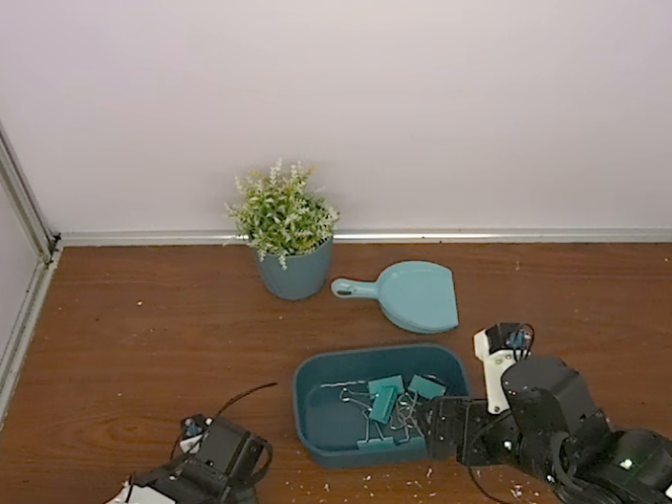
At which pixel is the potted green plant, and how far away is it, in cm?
(280, 211), 102.9 cm
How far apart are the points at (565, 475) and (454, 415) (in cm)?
15.0
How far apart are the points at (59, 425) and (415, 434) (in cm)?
51.7
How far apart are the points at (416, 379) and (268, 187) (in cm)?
36.1
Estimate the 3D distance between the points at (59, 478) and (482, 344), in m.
0.61
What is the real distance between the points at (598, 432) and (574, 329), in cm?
55.4
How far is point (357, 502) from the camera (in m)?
0.92
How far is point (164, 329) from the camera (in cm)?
112.1
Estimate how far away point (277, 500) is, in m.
0.92
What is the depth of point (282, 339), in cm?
110.3
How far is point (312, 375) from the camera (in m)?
0.98
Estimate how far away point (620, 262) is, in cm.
120.5
